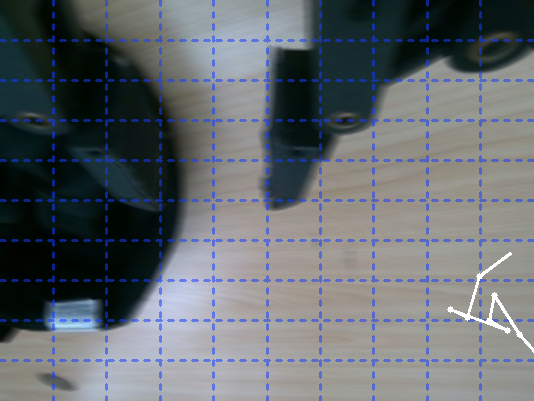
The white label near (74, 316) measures 2 cm across.
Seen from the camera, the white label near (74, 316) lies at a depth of 22 cm.
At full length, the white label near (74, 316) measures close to 3 cm.
